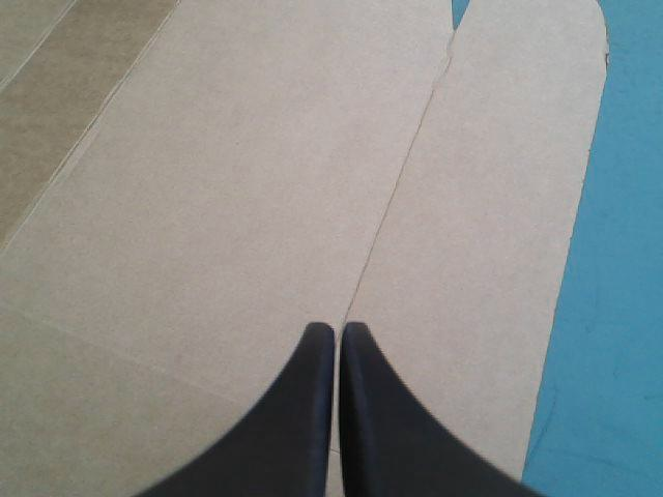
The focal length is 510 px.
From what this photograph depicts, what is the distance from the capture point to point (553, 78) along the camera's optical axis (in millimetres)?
328

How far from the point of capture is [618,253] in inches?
10.80

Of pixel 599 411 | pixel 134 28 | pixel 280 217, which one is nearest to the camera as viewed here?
pixel 599 411

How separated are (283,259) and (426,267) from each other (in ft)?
0.252

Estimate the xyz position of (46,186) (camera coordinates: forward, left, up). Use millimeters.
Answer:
(305, 167, 22)

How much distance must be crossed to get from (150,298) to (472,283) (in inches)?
6.69

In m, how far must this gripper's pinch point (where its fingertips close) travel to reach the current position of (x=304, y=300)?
0.145

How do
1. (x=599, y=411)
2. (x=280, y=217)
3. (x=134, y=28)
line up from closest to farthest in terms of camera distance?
(x=599, y=411) → (x=280, y=217) → (x=134, y=28)

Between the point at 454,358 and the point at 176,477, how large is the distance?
208 millimetres

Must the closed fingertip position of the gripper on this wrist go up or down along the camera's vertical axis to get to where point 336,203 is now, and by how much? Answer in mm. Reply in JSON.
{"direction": "up", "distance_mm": 44}

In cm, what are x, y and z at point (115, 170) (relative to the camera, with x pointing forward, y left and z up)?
(30.6, 12.8, 3.2)

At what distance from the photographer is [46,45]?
35.4 cm

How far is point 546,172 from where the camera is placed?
298 mm

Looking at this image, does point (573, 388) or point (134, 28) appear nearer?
point (573, 388)

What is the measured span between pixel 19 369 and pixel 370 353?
223 millimetres

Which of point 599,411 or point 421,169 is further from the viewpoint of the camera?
point 421,169

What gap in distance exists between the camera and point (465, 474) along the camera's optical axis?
64 mm

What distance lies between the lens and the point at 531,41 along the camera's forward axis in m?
0.343

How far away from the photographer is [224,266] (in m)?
0.277

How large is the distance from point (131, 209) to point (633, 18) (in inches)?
13.72

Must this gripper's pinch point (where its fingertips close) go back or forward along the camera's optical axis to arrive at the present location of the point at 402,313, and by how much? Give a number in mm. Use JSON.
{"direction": "forward", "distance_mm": 137}

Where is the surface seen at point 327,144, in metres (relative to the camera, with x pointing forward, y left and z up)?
(0.308, 0.001, 0.048)

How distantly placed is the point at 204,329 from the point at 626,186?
0.245 m

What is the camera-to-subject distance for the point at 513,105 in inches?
12.63

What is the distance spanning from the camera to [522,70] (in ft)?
1.090

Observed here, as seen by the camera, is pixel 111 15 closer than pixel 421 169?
No

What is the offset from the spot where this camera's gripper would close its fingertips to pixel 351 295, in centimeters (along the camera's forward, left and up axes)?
(14.3, -1.0, -0.5)
